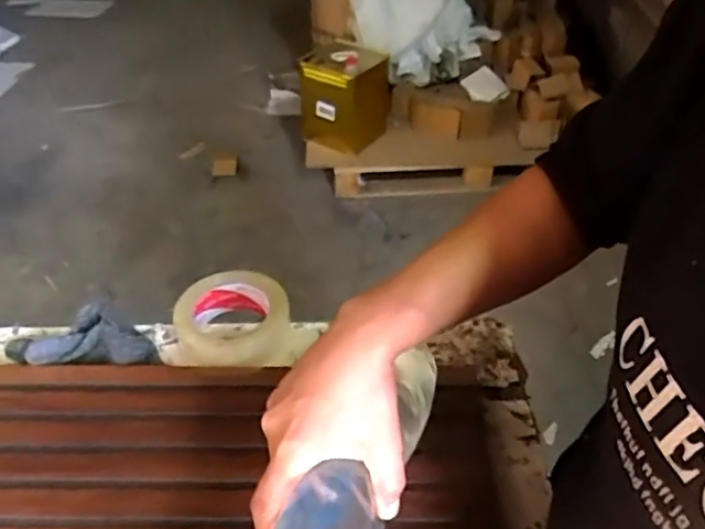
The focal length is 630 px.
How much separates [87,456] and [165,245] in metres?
1.675

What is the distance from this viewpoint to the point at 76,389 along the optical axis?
22.67 inches

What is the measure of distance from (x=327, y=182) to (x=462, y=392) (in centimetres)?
176.0

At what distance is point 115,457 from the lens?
1.701ft

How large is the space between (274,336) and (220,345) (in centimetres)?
5.3

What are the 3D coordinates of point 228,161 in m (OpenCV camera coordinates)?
(-0.486, -0.404, 2.480)

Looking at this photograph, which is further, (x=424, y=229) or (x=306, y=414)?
(x=424, y=229)

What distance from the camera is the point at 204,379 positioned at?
23.12 inches

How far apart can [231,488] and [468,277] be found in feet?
0.851

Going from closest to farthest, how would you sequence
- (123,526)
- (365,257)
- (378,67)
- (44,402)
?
1. (123,526)
2. (44,402)
3. (365,257)
4. (378,67)

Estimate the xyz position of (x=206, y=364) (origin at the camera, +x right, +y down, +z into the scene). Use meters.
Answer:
(-0.137, 0.094, 0.594)

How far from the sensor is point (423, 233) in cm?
217.5

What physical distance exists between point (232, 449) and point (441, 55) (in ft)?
7.834

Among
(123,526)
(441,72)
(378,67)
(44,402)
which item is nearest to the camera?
(123,526)

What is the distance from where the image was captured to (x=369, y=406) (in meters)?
0.381

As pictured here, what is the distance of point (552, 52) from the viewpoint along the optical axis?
2.653 metres

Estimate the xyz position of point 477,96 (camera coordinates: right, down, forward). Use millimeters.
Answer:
(499, -671, 2520)

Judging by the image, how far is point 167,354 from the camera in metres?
0.635

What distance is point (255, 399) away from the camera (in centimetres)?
56.6

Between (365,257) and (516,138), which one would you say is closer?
(365,257)

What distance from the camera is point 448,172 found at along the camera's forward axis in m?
2.324

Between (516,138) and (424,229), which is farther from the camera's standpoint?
(516,138)

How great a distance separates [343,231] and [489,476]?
1.612m
